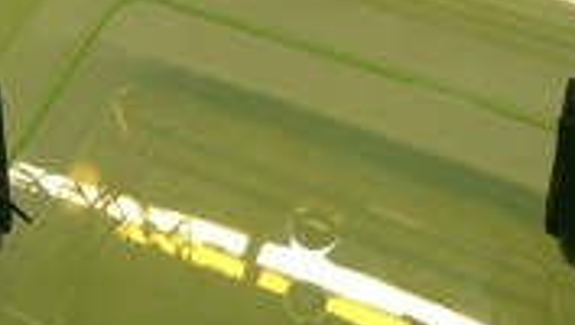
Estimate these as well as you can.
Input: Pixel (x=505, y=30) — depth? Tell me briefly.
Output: Estimated at 185 mm.
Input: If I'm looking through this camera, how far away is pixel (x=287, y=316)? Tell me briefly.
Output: Around 154 mm.
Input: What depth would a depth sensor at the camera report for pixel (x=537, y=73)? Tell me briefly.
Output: 180 mm from the camera.
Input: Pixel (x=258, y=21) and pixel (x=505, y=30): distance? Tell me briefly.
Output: About 64 mm apart.
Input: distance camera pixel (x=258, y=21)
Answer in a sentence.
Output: It's 186 mm away.
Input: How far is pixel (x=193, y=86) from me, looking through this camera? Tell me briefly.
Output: Roughly 177 mm.
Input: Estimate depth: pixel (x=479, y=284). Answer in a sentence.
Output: That's 157 mm.
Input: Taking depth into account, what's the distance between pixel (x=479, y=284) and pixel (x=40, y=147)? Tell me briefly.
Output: Around 105 mm, point to point.
